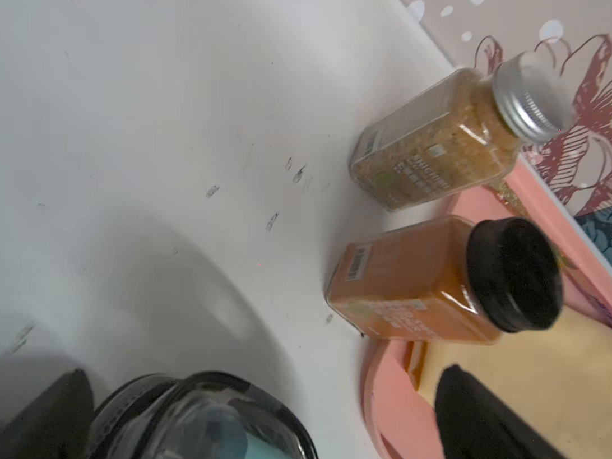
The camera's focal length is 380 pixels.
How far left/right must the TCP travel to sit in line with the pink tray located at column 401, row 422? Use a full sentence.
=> To be in line with the pink tray located at column 401, row 422, the fingertips should slide 81 mm to the right.
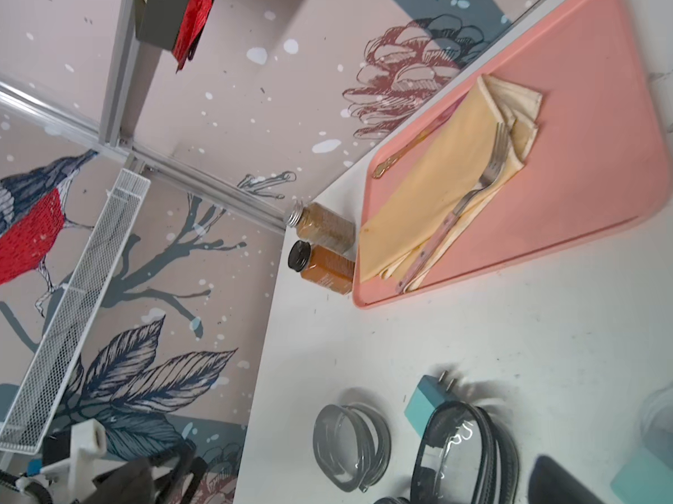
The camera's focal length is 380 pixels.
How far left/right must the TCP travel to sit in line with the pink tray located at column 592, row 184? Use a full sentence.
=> To be in line with the pink tray located at column 592, row 184, the fingertips should slide 214 mm to the right.
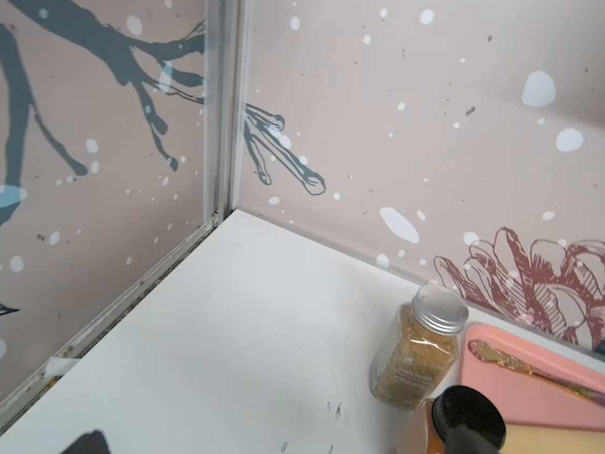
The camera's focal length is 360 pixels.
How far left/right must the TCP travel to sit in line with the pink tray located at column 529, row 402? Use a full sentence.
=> To be in line with the pink tray located at column 529, row 402, the fingertips should slide 258 mm to the right.
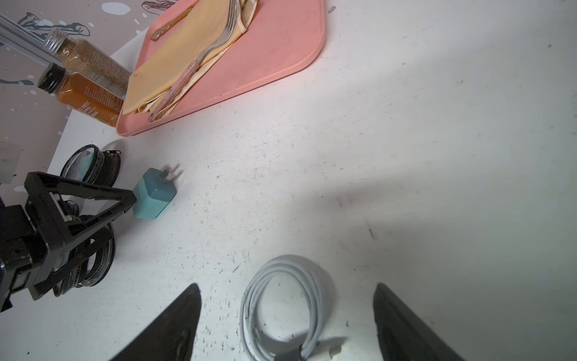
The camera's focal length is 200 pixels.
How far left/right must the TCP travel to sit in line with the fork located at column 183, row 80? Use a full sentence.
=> To be in line with the fork located at column 183, row 80, the fingertips should slide 157 mm to the left.
